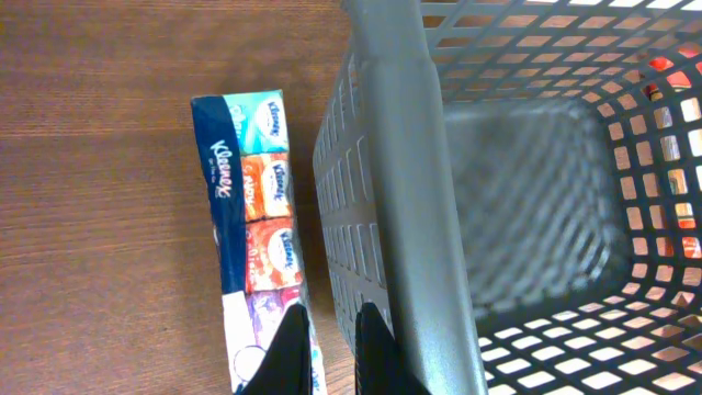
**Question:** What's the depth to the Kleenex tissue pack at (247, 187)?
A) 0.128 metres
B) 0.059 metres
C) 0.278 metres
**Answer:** C) 0.278 metres

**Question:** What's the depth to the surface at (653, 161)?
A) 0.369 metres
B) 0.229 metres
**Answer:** A) 0.369 metres

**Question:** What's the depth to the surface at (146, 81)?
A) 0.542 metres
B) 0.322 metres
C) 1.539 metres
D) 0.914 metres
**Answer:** B) 0.322 metres

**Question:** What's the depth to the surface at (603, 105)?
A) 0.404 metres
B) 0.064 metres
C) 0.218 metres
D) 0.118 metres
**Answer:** A) 0.404 metres

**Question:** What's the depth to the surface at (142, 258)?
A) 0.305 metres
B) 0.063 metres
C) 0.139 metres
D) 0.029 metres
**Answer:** A) 0.305 metres

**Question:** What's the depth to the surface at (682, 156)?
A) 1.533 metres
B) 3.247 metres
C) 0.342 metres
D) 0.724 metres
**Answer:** C) 0.342 metres

